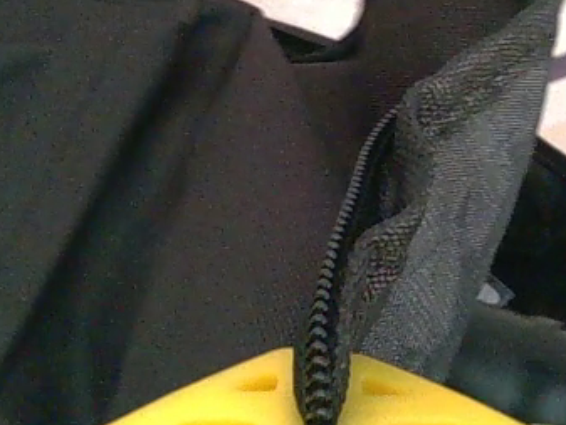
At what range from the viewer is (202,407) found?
0.253ft

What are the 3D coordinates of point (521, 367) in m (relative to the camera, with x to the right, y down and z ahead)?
(0.059, 0.038, 0.164)

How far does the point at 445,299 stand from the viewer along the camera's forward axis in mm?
112

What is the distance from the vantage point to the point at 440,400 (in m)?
0.078

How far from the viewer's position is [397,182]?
0.376 ft

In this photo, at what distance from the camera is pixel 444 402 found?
77mm

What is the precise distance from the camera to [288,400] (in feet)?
0.259

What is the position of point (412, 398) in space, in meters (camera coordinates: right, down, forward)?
(0.015, 0.021, 0.078)

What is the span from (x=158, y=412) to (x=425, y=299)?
5.1 cm

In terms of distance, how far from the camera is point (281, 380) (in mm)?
85

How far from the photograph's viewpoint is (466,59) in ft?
0.363

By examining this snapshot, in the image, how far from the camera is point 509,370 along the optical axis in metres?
0.164

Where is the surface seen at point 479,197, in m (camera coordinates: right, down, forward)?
(0.034, -0.003, 0.113)
